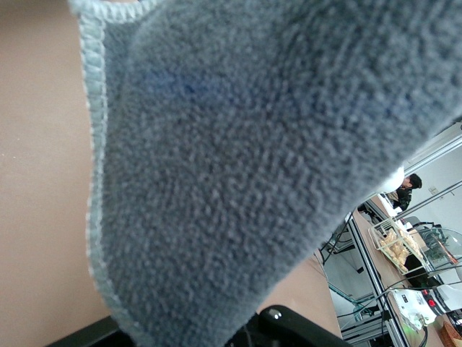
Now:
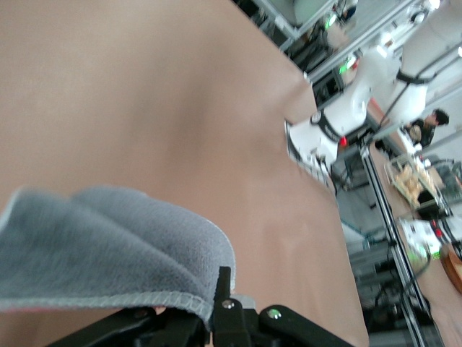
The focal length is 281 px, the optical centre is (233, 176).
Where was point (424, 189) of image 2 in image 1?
[410, 254]
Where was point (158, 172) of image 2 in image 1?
hidden
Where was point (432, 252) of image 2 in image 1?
[428, 324]
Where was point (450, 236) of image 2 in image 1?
[444, 306]
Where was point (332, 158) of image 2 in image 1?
hidden
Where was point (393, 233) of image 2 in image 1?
[385, 304]
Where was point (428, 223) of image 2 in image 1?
[419, 292]
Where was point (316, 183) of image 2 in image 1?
hidden
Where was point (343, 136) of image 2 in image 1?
hidden
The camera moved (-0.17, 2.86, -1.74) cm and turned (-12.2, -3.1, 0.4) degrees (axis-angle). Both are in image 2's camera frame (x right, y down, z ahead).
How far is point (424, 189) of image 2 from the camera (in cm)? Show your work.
Same point in image 1: (410, 254)
Lens distortion: small
With the camera's turn undone = (410, 254) rotated by (12.2, 3.1, -0.4) degrees = (426, 193)
Shift in y = 193 − 189 = 4 px, too small to triangulate
Depth by eye ≈ 194.3 cm
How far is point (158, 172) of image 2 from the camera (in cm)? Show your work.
Same point in image 1: hidden, so can't triangulate
Depth by eye ≈ 52.9 cm
